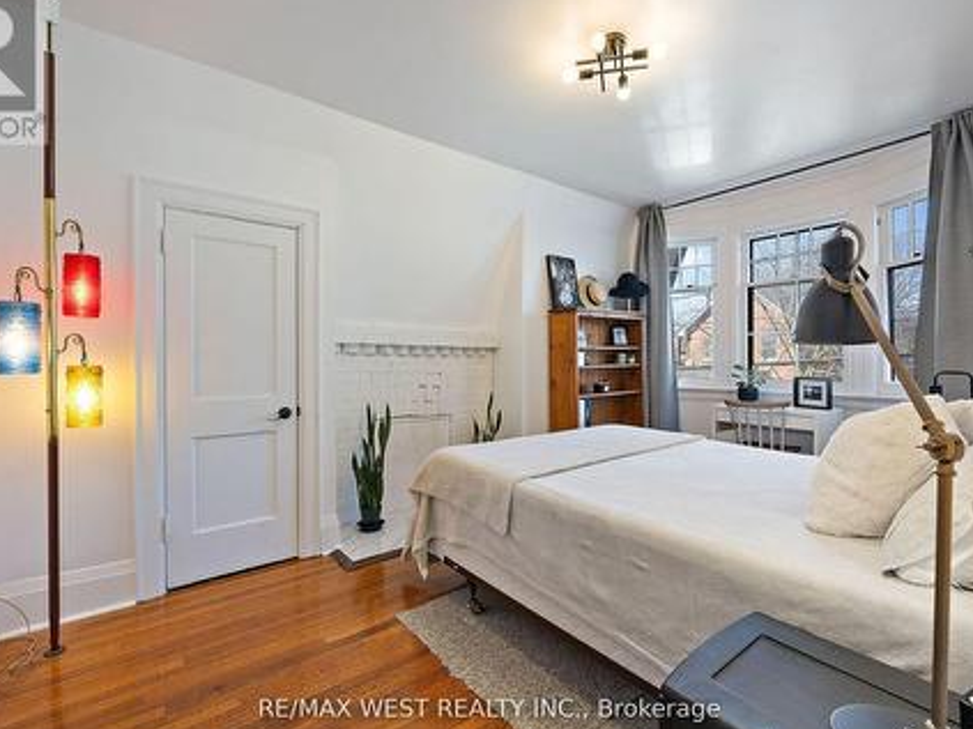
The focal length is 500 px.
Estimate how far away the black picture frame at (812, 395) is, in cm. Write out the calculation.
Opposite edges: (792, 393), (833, 393)
Real span ≈ 32.5 cm
Span in the image = 833 − 792 = 41 px
Distance = focal length × real span / span in the image = 500 × 32.5 / 41 = 396.3 cm
